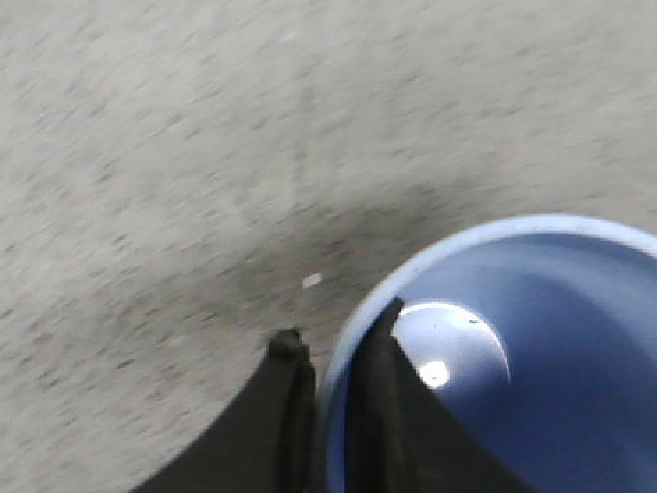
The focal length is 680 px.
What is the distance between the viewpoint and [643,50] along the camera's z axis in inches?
10.16

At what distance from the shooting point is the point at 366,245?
24.7 centimetres

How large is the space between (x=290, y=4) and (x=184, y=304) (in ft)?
0.396

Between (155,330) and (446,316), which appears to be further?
(155,330)

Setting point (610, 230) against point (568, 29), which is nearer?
point (610, 230)

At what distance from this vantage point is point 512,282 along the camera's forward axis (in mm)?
165

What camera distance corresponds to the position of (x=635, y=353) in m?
0.142

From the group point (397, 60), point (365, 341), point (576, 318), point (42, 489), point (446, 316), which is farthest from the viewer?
point (397, 60)

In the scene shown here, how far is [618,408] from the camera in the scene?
14.7cm

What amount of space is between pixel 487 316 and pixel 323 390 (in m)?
0.090

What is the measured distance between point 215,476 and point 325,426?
1.42 inches

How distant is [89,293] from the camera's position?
0.245m

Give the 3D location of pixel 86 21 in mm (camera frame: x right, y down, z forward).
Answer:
(-92, -86, 262)

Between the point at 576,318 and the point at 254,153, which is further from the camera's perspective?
the point at 254,153

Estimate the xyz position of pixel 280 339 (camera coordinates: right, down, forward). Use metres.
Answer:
(-0.008, 0.016, 0.119)

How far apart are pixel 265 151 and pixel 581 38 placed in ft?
0.421

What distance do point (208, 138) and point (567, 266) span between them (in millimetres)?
151

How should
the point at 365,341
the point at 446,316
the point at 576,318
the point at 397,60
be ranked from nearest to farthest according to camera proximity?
the point at 365,341 → the point at 576,318 → the point at 446,316 → the point at 397,60

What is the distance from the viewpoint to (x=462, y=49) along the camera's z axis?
25.9 centimetres

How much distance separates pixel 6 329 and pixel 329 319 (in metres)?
0.113

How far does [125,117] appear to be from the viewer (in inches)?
10.07

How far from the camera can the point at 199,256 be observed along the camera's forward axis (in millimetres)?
247

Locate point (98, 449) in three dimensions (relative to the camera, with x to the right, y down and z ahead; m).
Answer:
(-0.078, 0.069, 0.237)
